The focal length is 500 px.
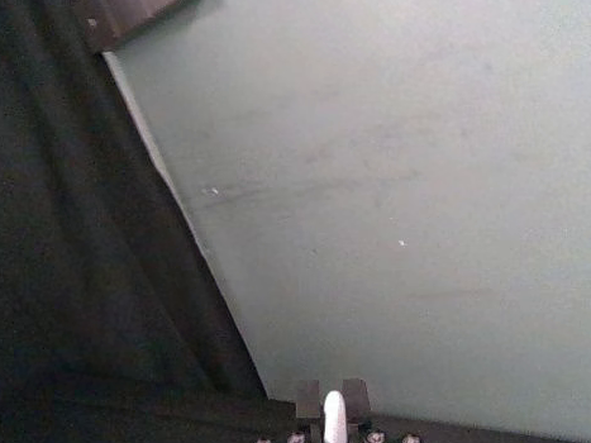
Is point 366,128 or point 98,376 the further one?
point 98,376

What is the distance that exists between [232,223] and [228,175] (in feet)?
0.314

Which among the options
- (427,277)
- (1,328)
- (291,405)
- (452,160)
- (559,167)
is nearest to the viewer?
(291,405)

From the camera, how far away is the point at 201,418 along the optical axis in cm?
57.8

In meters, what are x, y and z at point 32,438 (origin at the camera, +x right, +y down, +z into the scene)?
(-0.355, 0.293, 0.675)

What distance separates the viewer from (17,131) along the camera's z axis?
2.712ft

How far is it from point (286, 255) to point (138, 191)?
0.973ft

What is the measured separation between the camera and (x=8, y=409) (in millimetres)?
791

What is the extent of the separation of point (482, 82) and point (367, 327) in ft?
1.457

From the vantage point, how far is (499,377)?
75.7cm

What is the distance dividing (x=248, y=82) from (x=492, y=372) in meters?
0.578

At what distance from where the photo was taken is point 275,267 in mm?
905

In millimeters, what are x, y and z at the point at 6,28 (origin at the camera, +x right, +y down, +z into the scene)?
(-478, -320, 812)

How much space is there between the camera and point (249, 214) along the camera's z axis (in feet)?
2.893

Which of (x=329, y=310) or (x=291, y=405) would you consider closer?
(x=291, y=405)

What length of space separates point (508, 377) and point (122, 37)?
81.5cm

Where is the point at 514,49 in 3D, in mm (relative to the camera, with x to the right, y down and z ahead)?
(247, -194, 554)

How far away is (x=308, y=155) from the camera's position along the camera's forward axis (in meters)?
0.762

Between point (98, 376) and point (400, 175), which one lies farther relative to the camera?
point (98, 376)

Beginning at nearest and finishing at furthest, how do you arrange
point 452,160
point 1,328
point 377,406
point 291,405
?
point 291,405 → point 452,160 → point 1,328 → point 377,406

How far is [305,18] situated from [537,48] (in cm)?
29.6

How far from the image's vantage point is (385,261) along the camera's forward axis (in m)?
0.772

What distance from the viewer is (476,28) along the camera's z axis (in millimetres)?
564
